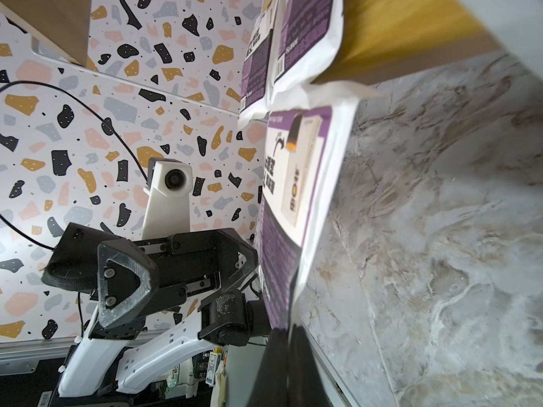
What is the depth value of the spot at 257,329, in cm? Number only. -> 45.2
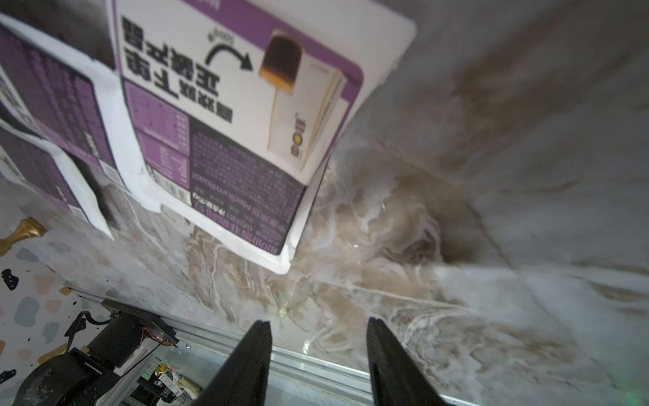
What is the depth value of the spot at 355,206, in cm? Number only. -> 9.7
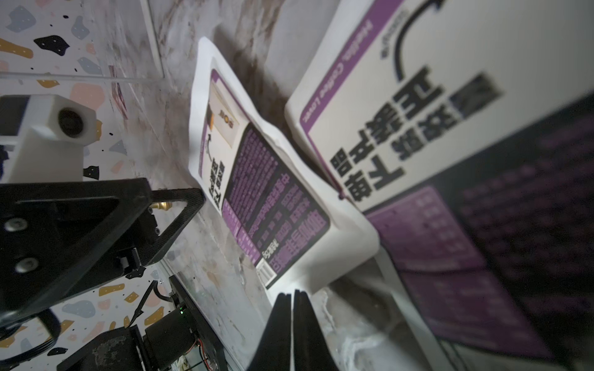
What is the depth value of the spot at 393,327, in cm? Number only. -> 8.1
